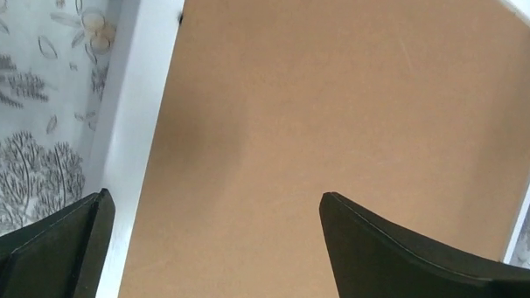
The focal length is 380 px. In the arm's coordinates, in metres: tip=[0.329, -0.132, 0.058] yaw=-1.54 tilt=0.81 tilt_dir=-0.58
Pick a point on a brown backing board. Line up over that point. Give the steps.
Brown backing board: at (361, 81)
Where the gripper would land: (173, 171)
Error right in the picture ≈ 0.123 m
Error up in the picture ≈ 0.040 m
Picture right, in the arm's axes = (cos(yaw), sin(yaw)) = (cos(-1.54), sin(-1.54)) = (0.031, -1.000)
Picture up, in the arm's axes = (-sin(yaw), cos(yaw)) = (1.000, 0.031)
Move = error right × picture right + error up × picture up = 0.123 × (0.031, -1.000) + 0.040 × (1.000, 0.031) = (0.044, -0.122) m
New position = tip + move = (0.329, -0.132) + (0.044, -0.122) = (0.373, -0.254) m
Distance to move = √(0.044² + (-0.122)²) = 0.130 m
Lined up already (within 0.02 m)? 0.130 ≥ 0.02, so no
